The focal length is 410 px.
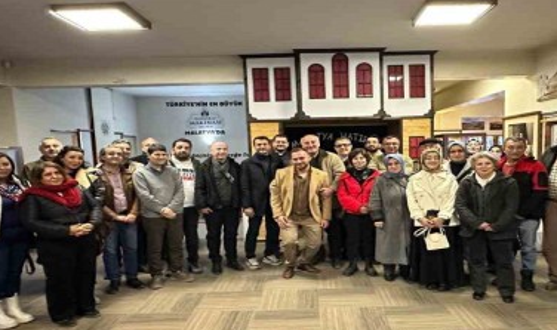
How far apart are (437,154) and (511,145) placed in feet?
2.44

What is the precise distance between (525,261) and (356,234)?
174 centimetres

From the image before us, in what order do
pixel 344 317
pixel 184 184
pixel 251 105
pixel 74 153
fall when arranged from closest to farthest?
pixel 344 317 < pixel 74 153 < pixel 184 184 < pixel 251 105

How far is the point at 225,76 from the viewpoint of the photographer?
22.6 feet

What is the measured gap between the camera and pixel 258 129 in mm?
6725

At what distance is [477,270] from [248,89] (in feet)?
14.5

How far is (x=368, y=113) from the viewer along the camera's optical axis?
6.49 m

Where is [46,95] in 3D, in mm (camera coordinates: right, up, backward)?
(-4141, 1229, -8082)

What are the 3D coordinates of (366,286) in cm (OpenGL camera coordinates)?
(95, -128, -417)

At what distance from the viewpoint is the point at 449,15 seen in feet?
15.3

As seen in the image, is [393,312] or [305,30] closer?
[393,312]

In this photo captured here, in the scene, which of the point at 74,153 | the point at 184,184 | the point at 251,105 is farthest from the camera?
the point at 251,105

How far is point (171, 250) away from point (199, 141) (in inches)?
240

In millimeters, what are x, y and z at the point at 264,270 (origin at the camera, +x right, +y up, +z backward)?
(-137, -1290, -4976)

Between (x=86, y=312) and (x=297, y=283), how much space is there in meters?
2.00

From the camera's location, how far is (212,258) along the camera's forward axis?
497 cm

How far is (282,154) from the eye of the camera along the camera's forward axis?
5.38 metres

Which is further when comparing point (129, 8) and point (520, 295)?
point (129, 8)

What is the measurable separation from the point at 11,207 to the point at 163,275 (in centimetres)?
163

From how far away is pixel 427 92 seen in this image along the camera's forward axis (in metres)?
6.47

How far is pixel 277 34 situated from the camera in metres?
5.58

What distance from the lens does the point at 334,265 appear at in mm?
4931
